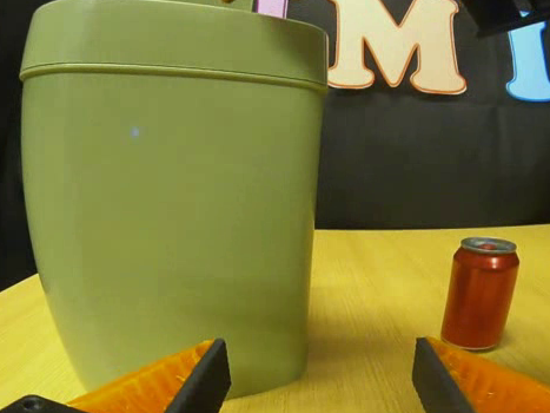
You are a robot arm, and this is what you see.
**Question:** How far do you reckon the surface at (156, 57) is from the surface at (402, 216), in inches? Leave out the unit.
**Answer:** 27.7

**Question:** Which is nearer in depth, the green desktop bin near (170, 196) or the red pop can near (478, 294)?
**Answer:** green desktop bin

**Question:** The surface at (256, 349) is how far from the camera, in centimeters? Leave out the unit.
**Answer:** 23.4

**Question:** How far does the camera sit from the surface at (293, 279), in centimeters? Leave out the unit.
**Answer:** 23.4

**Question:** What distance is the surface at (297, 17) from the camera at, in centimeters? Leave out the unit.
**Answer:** 69.3

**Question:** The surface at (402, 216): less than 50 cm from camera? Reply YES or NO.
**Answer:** NO

